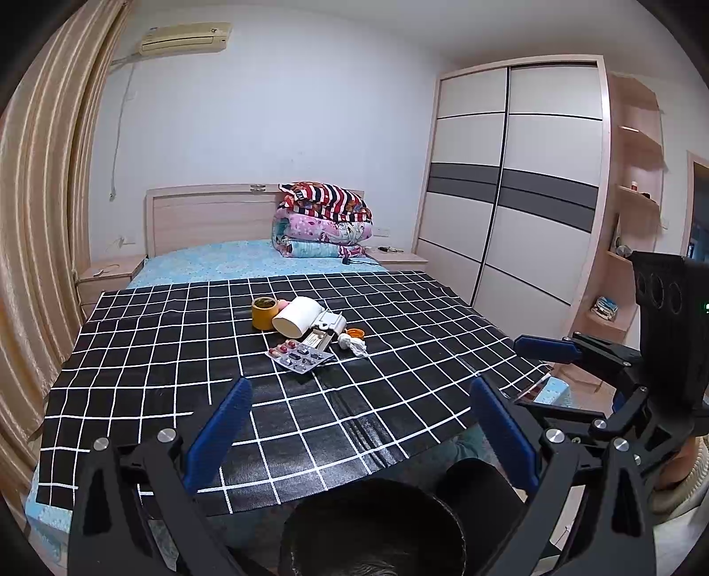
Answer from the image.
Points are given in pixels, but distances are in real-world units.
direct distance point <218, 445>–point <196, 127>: 222 centimetres
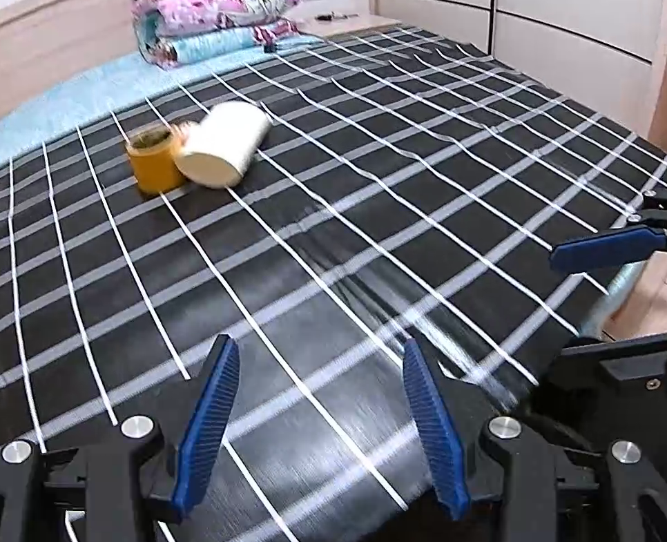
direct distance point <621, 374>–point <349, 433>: 13 centimetres
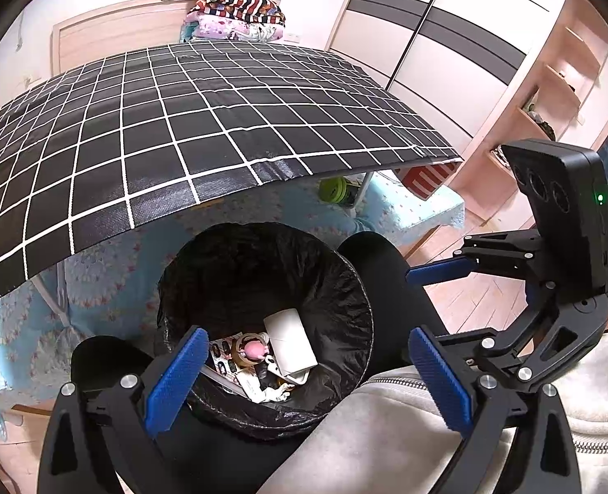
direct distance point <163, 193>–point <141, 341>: 30 centimetres
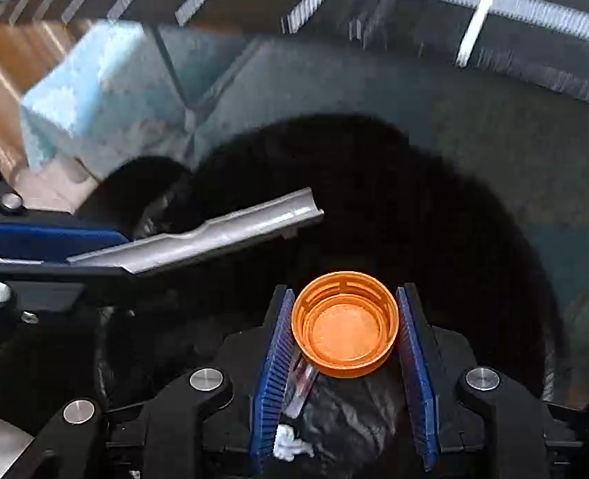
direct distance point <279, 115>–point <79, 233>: 34 centimetres
